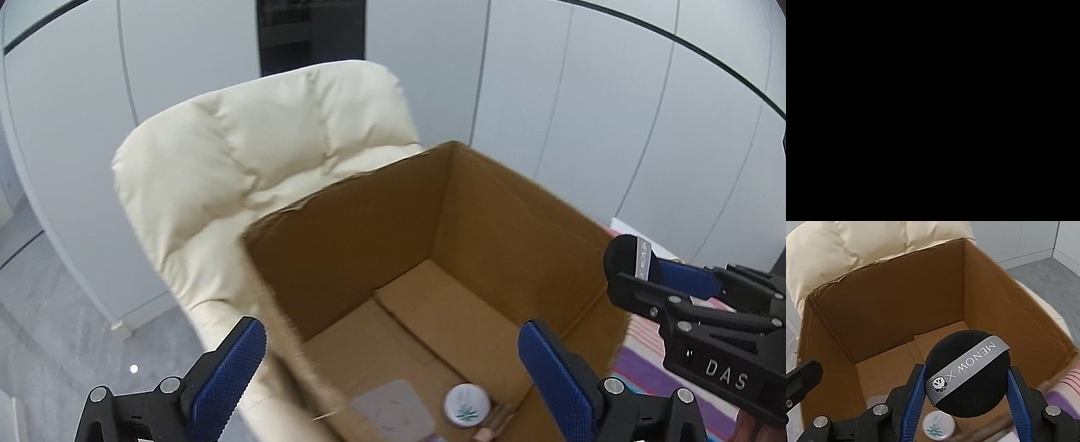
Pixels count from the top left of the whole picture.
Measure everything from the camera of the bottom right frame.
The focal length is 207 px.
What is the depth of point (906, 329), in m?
0.427
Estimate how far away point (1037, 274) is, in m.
1.338
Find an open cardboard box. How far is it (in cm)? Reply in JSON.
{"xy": [896, 314], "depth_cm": 38.5}
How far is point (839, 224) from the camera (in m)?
0.398
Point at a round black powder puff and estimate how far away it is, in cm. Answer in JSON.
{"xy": [973, 398], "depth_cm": 10.4}
